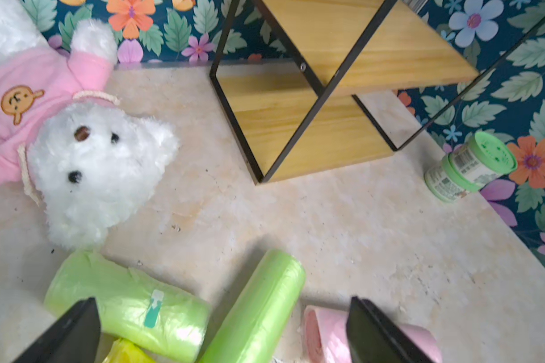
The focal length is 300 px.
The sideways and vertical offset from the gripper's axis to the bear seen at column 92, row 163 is 12.2cm left and 4.6cm down.
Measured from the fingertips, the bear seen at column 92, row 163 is 21.5cm away.
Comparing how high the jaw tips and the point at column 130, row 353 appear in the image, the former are higher.
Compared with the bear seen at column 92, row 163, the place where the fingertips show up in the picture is lower.
